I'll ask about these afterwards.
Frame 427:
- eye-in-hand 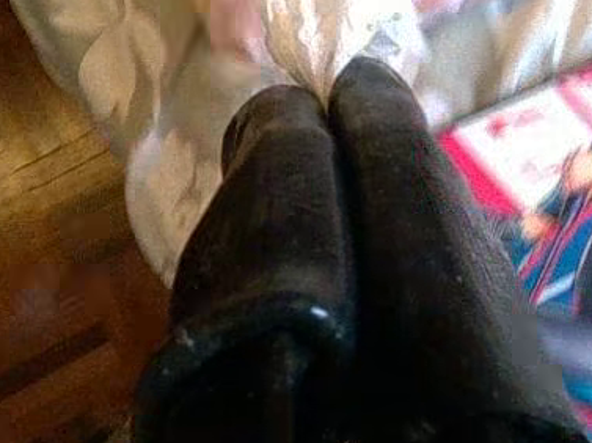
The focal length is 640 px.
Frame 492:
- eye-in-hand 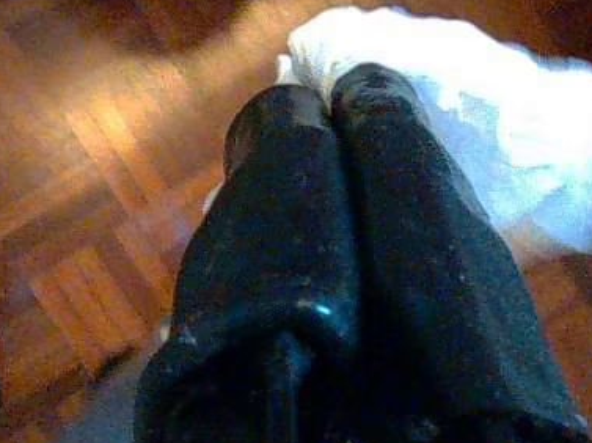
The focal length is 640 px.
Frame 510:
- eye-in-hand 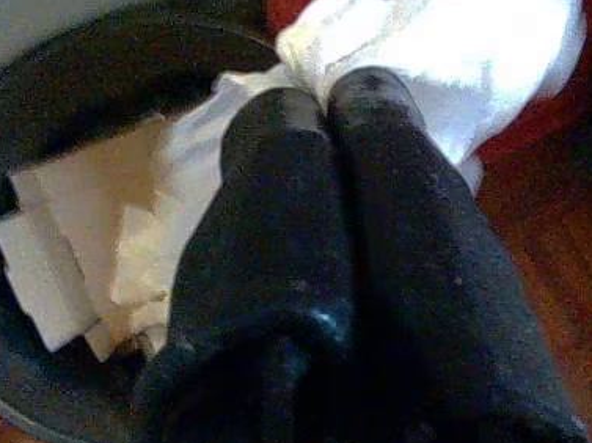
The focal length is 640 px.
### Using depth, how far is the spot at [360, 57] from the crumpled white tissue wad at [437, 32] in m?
0.017 m.

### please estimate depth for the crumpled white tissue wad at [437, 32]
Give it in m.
0.105 m.

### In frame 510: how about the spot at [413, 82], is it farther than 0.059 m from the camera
Yes.

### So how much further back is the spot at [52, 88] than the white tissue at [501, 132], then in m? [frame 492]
0.528 m.

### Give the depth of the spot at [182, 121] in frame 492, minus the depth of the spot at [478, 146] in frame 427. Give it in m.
0.425 m.

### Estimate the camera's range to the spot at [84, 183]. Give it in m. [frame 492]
0.642 m.

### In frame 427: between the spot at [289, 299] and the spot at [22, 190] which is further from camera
The spot at [22, 190].

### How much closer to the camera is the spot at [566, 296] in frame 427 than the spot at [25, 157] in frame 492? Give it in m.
0.409 m.

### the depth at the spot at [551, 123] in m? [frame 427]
0.223 m.

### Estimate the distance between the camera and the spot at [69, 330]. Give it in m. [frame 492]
0.657 m.

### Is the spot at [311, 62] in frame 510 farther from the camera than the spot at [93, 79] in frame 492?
No.

